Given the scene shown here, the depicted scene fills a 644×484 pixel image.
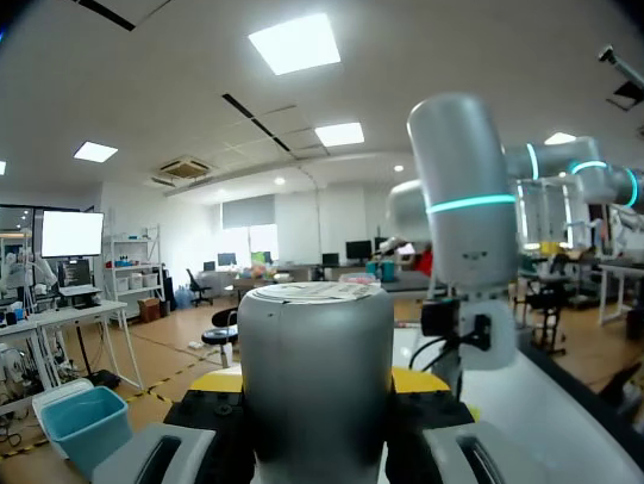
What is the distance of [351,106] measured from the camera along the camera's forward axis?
8.587 feet

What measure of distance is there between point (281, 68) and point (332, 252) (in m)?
3.680

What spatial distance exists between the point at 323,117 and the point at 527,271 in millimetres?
2858

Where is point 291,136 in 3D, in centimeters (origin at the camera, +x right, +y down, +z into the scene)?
(-43.2, -148.6, 331.4)

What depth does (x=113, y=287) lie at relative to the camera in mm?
3007

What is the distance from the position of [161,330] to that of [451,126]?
398.9 centimetres

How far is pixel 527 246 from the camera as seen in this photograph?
391.6 centimetres

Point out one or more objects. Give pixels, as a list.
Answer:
- inspection probe (316, 372)

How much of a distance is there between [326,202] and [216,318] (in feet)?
12.507

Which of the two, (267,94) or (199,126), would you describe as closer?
(267,94)

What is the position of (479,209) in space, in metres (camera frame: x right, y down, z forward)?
(0.137, -0.031, 0.190)

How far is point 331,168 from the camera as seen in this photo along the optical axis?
442.9 centimetres

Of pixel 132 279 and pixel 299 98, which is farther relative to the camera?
pixel 132 279

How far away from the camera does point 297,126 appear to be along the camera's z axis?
3.040 metres

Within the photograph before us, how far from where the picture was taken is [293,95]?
2.330 meters

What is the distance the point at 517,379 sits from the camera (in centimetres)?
31.7

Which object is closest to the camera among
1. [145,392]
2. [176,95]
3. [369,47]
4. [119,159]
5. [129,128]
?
[145,392]

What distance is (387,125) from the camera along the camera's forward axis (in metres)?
3.088
